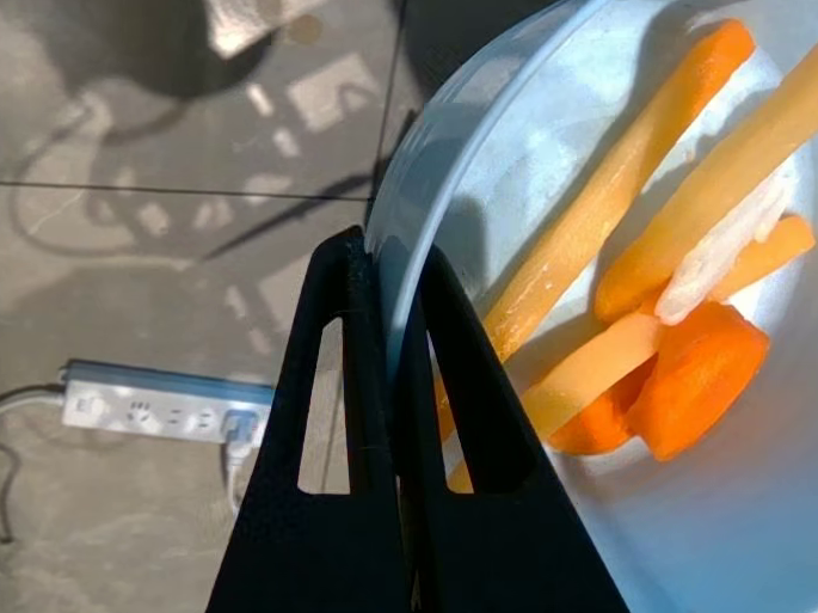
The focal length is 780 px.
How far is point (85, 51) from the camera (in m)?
0.610
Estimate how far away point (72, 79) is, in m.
0.619
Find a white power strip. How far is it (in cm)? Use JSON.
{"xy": [125, 399], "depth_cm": 73.8}
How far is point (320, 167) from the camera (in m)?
0.692
